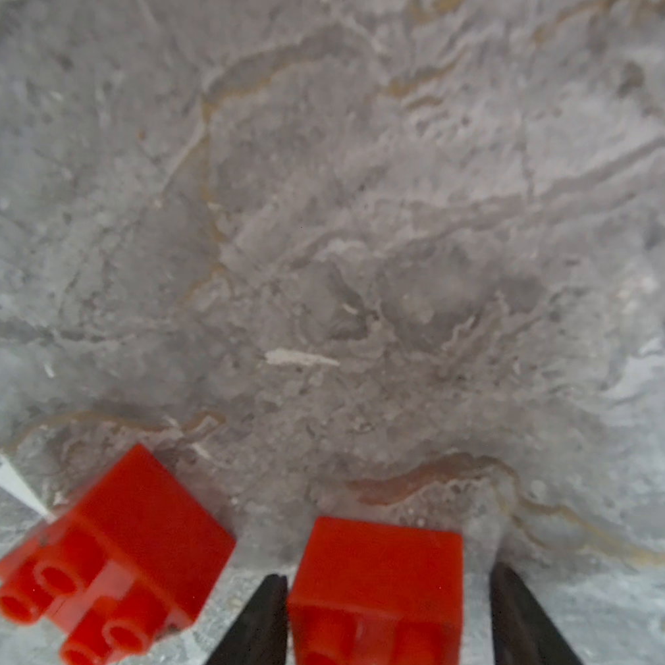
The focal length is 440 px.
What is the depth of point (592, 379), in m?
0.08
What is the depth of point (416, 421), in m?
0.08
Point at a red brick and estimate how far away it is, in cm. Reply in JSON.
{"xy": [375, 615], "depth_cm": 7.7}
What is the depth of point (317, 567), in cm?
8.5
